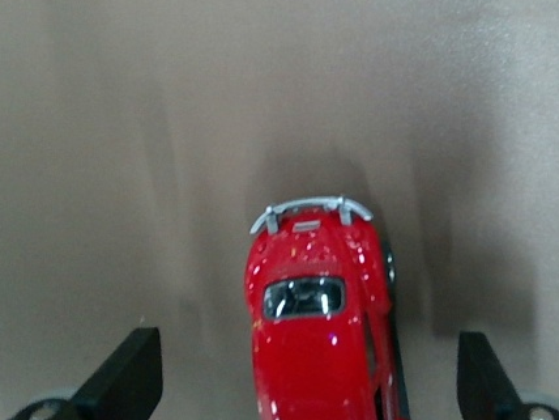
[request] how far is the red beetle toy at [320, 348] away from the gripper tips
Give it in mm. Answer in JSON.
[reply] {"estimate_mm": 29}
